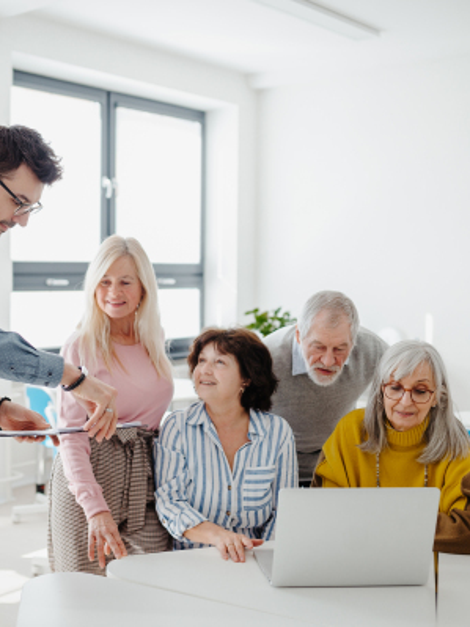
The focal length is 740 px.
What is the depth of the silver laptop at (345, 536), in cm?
148.1
